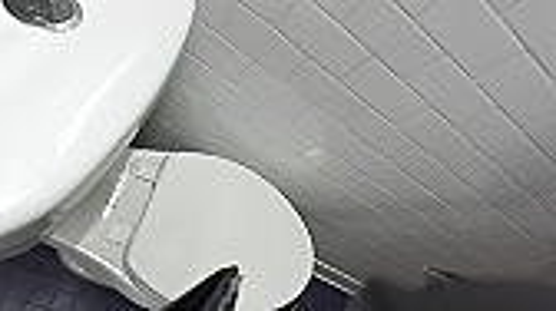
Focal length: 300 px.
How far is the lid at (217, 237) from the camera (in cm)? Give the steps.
Real span: about 40.9 cm
Opposite edges: (150, 208), (307, 277)
Span in the image = sqrt((307 - 150)^2 + (277 - 208)^2) = 171 px
Distance from the camera = focal length * real span / span in the image = 300 * 40.9 / 171 = 71.8 cm
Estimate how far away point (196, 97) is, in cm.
68.4
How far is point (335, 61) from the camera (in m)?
0.53
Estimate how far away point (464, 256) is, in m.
0.93
